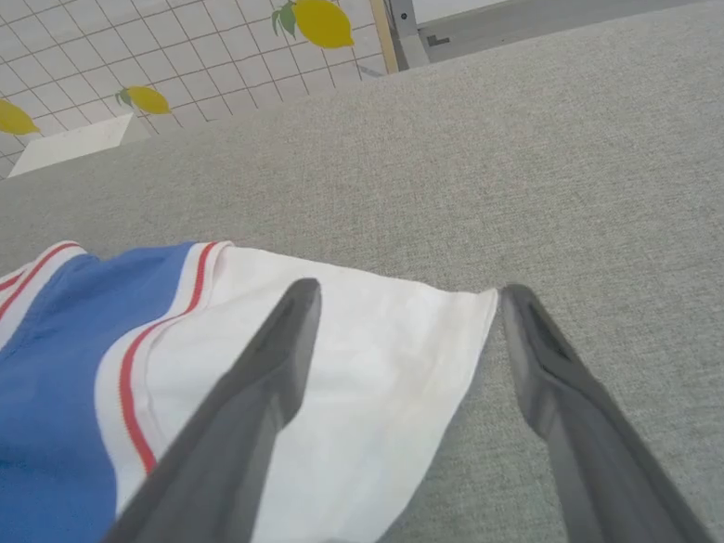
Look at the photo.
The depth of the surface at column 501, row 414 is 14.4 cm.
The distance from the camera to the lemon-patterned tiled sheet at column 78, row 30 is 70.5 cm.
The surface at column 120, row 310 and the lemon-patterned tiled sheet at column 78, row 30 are 71.8 cm apart.
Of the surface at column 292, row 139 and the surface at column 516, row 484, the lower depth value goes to the surface at column 516, row 484.
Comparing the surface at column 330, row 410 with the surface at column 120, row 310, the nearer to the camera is the surface at column 330, row 410.
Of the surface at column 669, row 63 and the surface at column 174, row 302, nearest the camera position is the surface at column 174, row 302.
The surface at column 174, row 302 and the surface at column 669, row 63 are 27.4 cm apart.
